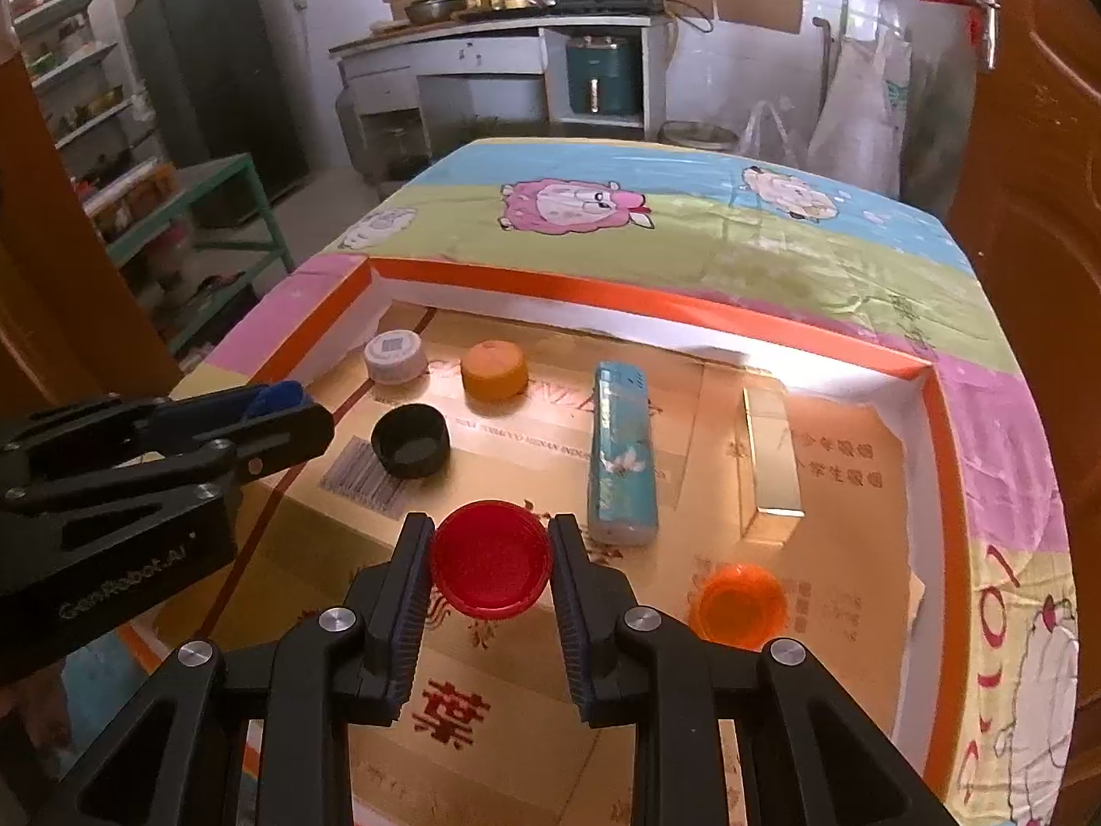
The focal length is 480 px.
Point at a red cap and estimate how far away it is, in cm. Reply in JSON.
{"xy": [491, 557], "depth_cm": 11.4}
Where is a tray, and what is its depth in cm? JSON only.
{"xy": [648, 299], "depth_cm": 20.3}
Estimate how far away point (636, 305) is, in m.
0.208
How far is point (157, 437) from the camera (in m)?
0.137
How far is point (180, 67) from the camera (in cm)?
147.8
